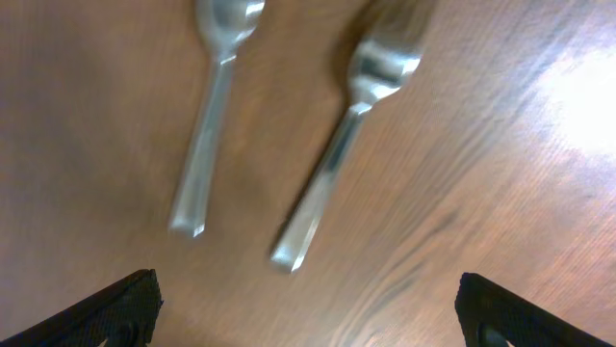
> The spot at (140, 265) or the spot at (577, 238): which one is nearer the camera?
spot at (577, 238)
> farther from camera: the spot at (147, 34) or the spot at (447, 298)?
spot at (447, 298)
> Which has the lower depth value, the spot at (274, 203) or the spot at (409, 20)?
spot at (409, 20)
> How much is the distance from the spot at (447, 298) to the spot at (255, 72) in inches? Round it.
7
